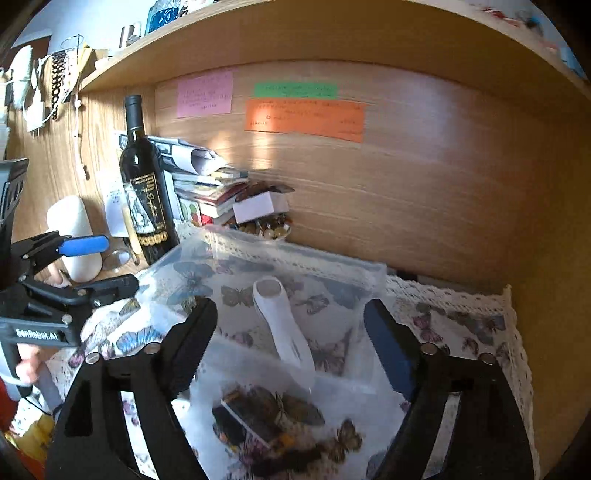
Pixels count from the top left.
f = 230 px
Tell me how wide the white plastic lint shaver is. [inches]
1.2 in
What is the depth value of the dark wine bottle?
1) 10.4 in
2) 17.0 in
1) 10.4 in
